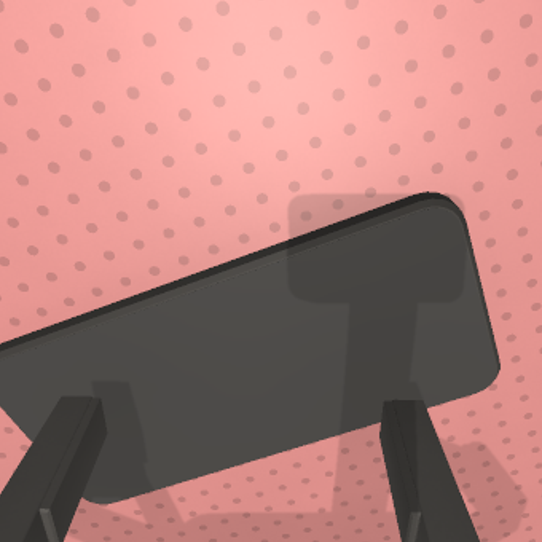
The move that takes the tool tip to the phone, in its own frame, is 0.005 meters right, 0.008 meters up and 0.019 meters forward.
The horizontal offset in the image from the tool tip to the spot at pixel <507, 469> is 0.096 meters right.
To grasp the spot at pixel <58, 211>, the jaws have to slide left.
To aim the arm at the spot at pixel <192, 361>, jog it 0.017 meters left and 0.004 meters up.
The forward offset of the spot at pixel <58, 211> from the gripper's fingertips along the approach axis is 0.024 meters.
